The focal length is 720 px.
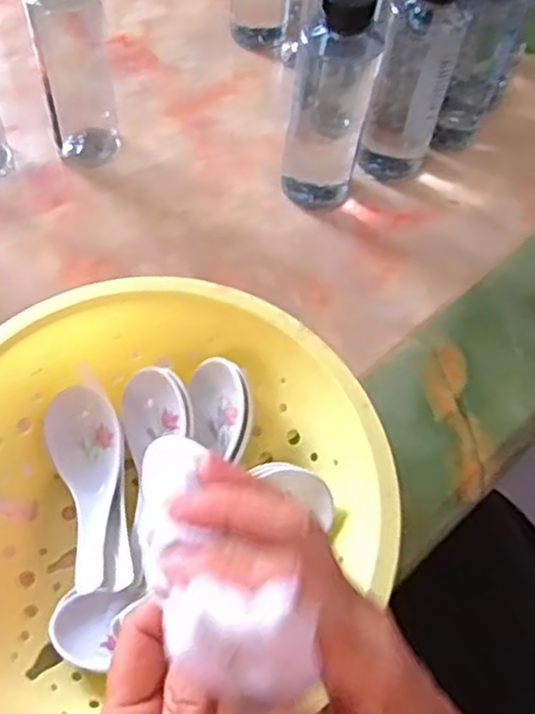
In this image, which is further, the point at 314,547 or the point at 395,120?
the point at 395,120

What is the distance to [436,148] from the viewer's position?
1.934 feet

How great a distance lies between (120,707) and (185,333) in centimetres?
23.0

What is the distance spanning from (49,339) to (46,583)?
0.454 ft

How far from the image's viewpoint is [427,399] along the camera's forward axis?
0.481 m

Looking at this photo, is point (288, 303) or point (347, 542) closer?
point (347, 542)

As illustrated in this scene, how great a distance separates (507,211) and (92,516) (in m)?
0.381

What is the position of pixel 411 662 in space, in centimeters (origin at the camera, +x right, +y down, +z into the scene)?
(4.9, 10.5, 26.9)

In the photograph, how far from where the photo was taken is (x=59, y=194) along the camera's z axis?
55.0 cm

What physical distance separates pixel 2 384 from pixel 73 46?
0.308 meters

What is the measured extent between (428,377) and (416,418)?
31mm

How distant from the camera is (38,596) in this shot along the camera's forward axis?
0.403 meters

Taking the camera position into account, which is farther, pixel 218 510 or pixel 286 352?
pixel 286 352

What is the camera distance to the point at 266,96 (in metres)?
0.627

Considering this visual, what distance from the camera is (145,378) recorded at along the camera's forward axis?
0.446 m

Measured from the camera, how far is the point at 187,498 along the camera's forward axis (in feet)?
0.895

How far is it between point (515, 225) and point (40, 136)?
39.0cm

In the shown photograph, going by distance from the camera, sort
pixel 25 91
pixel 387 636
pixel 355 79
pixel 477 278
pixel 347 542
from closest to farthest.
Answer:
pixel 387 636, pixel 347 542, pixel 355 79, pixel 477 278, pixel 25 91

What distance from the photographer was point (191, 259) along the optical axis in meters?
0.520

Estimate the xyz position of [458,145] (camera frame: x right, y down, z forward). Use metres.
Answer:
(0.157, -0.175, 0.592)

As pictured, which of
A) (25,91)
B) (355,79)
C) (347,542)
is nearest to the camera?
(347,542)

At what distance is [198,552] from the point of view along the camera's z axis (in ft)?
0.852

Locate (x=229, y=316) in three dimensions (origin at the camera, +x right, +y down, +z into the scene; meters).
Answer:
(-0.024, -0.026, 0.444)
